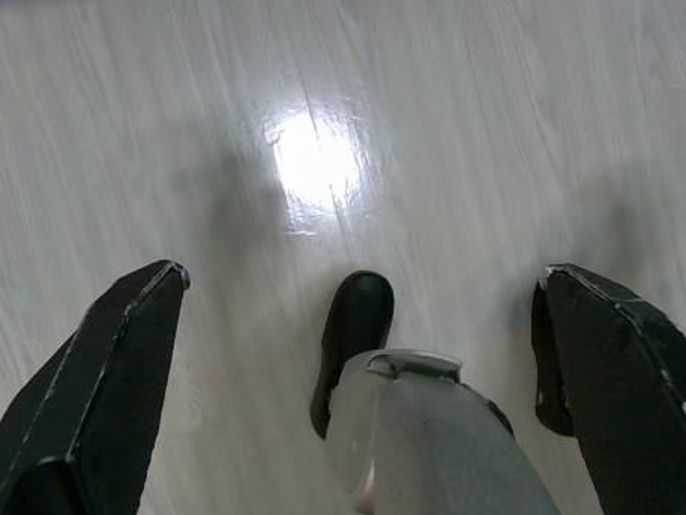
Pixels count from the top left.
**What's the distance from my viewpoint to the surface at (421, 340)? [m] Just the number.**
0.687

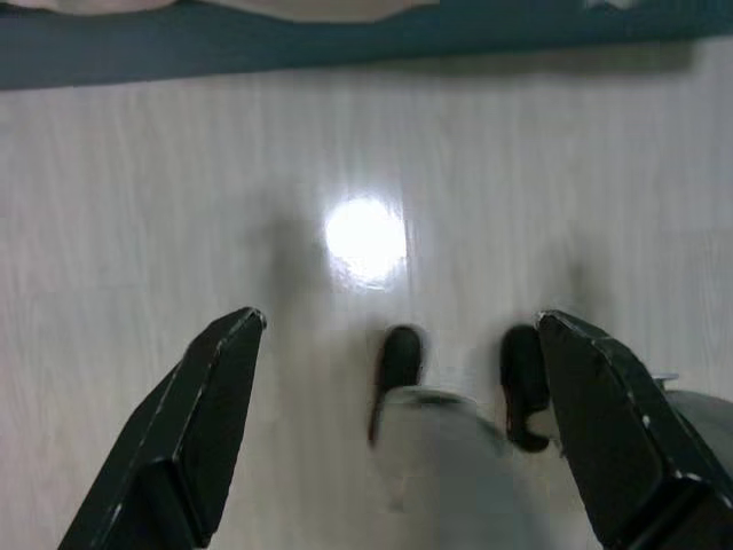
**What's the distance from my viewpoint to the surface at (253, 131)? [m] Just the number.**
0.639

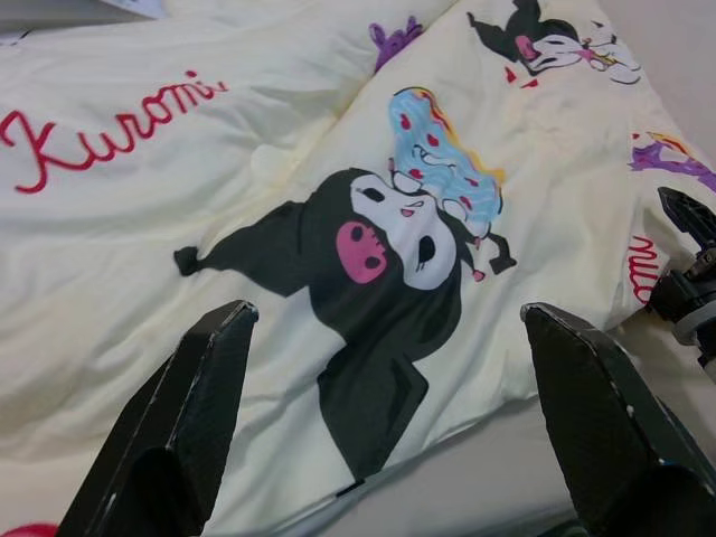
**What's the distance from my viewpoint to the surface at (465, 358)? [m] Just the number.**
0.304

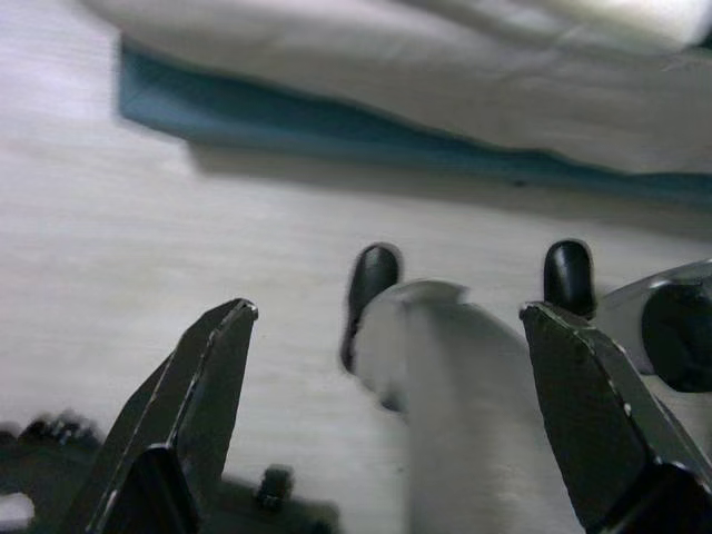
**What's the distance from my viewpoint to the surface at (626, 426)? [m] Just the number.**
0.071

